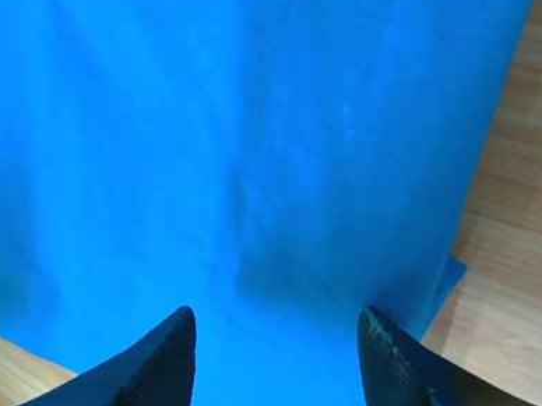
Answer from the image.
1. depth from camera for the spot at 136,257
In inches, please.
Somewhere near 7.3 inches.
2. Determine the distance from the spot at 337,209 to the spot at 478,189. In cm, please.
About 3.7 centimetres.
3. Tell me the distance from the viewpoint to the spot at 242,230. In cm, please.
I'd estimate 15.7 centimetres.
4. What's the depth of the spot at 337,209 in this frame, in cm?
Depth: 14.0 centimetres.
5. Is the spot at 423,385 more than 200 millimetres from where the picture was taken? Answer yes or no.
No.
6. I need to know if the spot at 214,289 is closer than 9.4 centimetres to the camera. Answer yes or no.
No.
